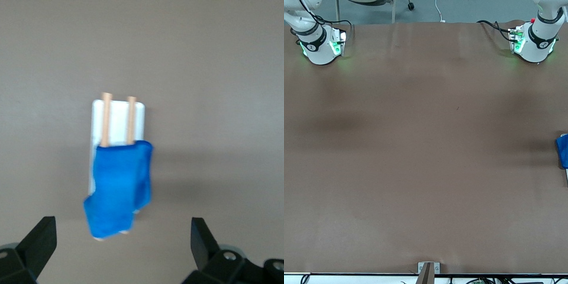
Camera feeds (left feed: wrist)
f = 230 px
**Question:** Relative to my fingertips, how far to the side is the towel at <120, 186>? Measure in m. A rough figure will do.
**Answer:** About 0.02m left.

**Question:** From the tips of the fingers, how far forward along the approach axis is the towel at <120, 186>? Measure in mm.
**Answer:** About 219mm.

